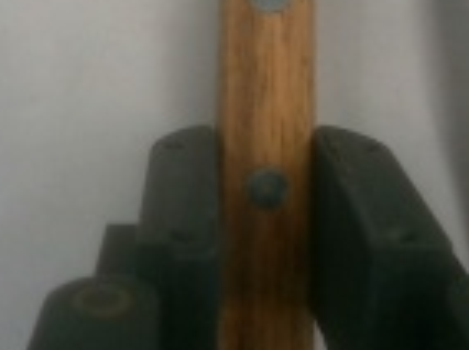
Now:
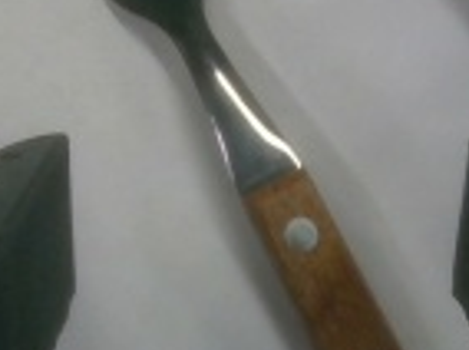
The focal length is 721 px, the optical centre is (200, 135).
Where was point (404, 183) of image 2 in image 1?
out of view
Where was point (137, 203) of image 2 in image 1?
[345, 58]
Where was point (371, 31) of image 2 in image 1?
out of view
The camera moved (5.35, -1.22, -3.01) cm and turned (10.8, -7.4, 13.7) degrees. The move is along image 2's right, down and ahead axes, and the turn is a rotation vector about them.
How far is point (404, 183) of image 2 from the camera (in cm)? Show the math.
Match in image 1: out of view, so can't triangulate
Estimated depth ≈ 14.9 cm
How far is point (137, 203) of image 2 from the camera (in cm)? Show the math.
Match in image 1: (345, 58)
Lens distortion: small
Corrected for the turn = (345, 58) rotated by (-10.8, 7.4, -13.7) degrees = (436, 148)
Shift in x = 436 − 137 = 299 px
Pixels from centre = 436 − 200 = 236 px
Depth = (focal length × move right − pixels from centre × move ahead) ÷ shift = (721 × 5.35 − 236 × (-3.01)) ÷ 299 = (3857.35 − (-710.36)) ÷ 299 = 4567.71 ÷ 299 = 15.3 cm
